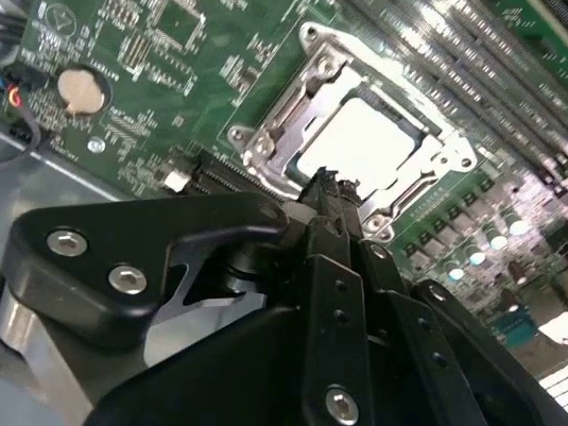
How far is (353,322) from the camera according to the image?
8.2cm

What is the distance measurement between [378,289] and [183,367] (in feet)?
0.18

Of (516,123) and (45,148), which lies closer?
(516,123)

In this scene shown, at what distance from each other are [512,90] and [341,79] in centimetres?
7.4

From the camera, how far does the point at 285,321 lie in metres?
0.08

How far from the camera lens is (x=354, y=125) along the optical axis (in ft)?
0.60

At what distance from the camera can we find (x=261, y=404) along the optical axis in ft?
0.21

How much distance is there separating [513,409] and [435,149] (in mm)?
127

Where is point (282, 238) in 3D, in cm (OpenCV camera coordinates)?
(0.0, 0.7, 11.2)

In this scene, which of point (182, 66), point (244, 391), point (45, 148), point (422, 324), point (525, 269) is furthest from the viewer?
point (525, 269)

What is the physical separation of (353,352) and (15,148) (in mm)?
195

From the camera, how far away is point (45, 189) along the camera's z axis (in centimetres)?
19.6

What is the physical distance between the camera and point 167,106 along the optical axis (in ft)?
0.64

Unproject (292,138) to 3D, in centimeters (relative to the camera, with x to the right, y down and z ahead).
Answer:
(0.4, -3.3, 19.1)

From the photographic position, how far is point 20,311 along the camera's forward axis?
0.07m

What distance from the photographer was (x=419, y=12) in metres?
0.16

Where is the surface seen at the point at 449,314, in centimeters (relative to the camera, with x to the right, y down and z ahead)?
(4.3, 2.7, 10.7)

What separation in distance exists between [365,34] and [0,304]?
0.15m

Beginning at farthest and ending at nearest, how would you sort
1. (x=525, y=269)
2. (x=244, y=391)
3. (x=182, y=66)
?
(x=525, y=269) > (x=182, y=66) > (x=244, y=391)

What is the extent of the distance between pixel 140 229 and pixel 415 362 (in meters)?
0.06

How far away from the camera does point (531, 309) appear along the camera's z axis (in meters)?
0.23

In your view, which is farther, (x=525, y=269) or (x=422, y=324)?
(x=525, y=269)

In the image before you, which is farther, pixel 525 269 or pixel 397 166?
pixel 525 269
